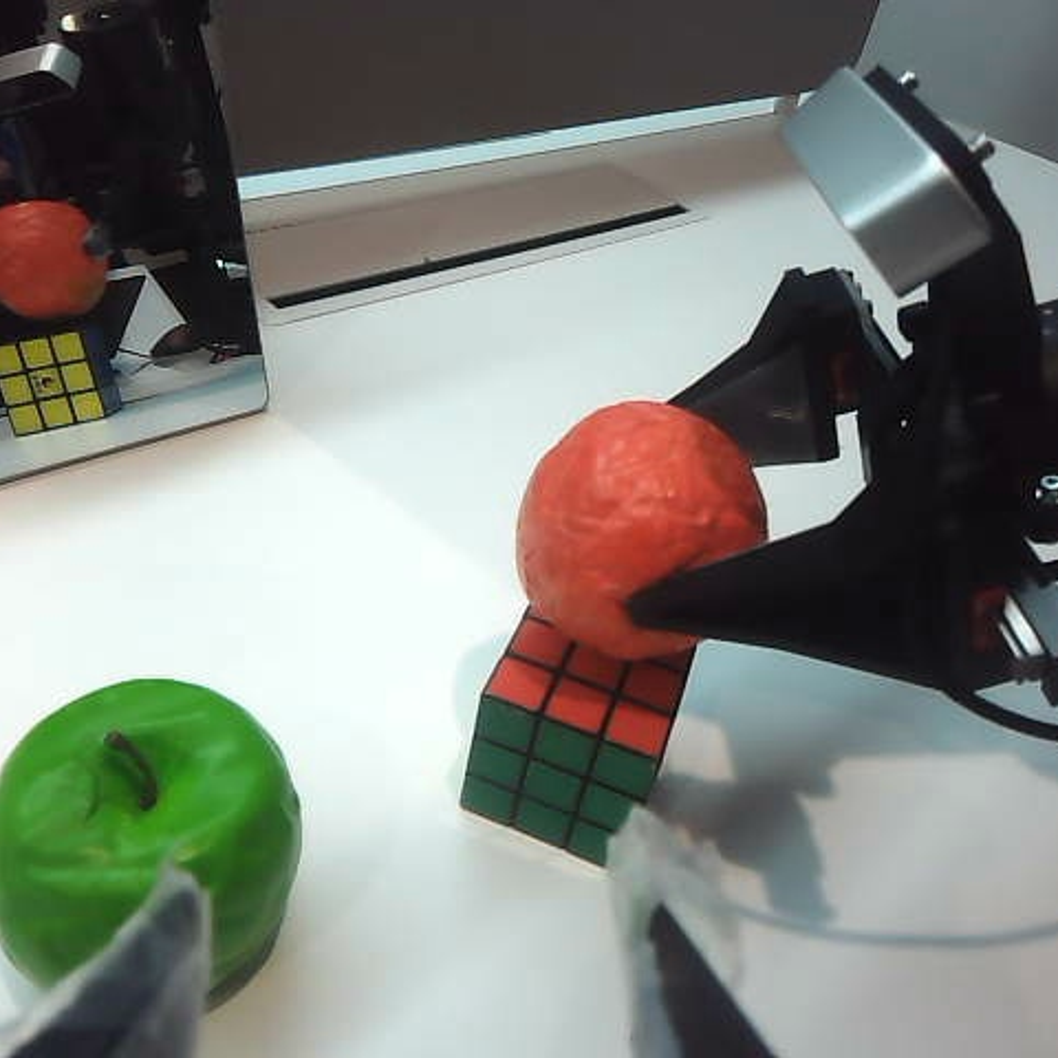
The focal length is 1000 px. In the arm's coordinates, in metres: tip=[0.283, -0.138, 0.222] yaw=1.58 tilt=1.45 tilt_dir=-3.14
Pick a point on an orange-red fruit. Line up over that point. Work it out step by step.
Orange-red fruit: at (38, 270)
Spot straight below the gripper: below the image
Offset right in the image ≈ -0.180 m
Offset up in the image ≈ 0.333 m
Image right, in the arm's axes = (cos(yaw), sin(yaw)) = (cos(1.58), sin(1.58)) = (-0.009, 1.000)
Image up, in the arm's axes = (-sin(yaw), cos(yaw)) = (-1.000, -0.009)
Move = offset right * image right + offset up * image up = -0.180 * (-0.009, 1.000) + 0.333 * (-1.000, -0.009) = (-0.331, -0.183) m
Target = tip + move = (0.283, -0.138) + (-0.331, -0.183) = (-0.048, -0.321) m
Distance to move = sqrt((-0.331)^2 + (-0.183)^2) = 0.378 m
Lined up to begin with (within 0.02 m)? 0.378 >= 0.02, so no
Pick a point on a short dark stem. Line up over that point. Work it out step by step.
Short dark stem: at (117, 739)
Spot straight below the gripper: below the image
Offset right in the image ≈ -0.079 m
Offset up in the image ≈ 0.111 m
Image right, in the arm's axes = (cos(yaw), sin(yaw)) = (cos(1.58), sin(1.58)) = (-0.009, 1.000)
Image up, in the arm's axes = (-sin(yaw), cos(yaw)) = (-1.000, -0.009)
Move = offset right * image right + offset up * image up = -0.079 * (-0.009, 1.000) + 0.111 * (-1.000, -0.009) = (-0.110, -0.080) m
Target = tip + move = (0.283, -0.138) + (-0.110, -0.080) = (0.173, -0.218) m
Distance to move = sqrt((-0.110)^2 + (-0.080)^2) = 0.136 m
Lined up to begin with (within 0.02 m)? 0.136 >= 0.02, so no
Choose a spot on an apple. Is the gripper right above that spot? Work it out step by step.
Apple: at (150, 772)
Spot straight below the gripper: below the image
Offset right in the image ≈ -0.073 m
Offset up in the image ≈ 0.112 m
Image right, in the arm's axes = (cos(yaw), sin(yaw)) = (cos(1.58), sin(1.58)) = (-0.009, 1.000)
Image up, in the arm's axes = (-sin(yaw), cos(yaw)) = (-1.000, -0.009)
Move = offset right * image right + offset up * image up = -0.073 * (-0.009, 1.000) + 0.112 * (-1.000, -0.009) = (-0.111, -0.074) m
Target = tip + move = (0.283, -0.138) + (-0.111, -0.074) = (0.172, -0.212) m
Distance to move = sqrt((-0.111)^2 + (-0.074)^2) = 0.133 m
Lined up (within 0.02 m)? 0.133 >= 0.02, so no
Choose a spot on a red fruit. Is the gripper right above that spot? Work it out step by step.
Red fruit: at (646, 494)
Spot straight below the gripper: below the image
Offset right in the image ≈ 0.048 m
Offset up in the image ≈ 0.164 m
Image right, in the arm's axes = (cos(yaw), sin(yaw)) = (cos(1.58), sin(1.58)) = (-0.009, 1.000)
Image up, in the arm's axes = (-sin(yaw), cos(yaw)) = (-1.000, -0.009)
Move = offset right * image right + offset up * image up = 0.048 * (-0.009, 1.000) + 0.164 * (-1.000, -0.009) = (-0.164, 0.047) m
Target = tip + move = (0.283, -0.138) + (-0.164, 0.047) = (0.119, -0.091) m
Distance to move = sqrt((-0.164)^2 + 0.047^2) = 0.171 m
Lined up (within 0.02 m)? 0.171 >= 0.02, so no
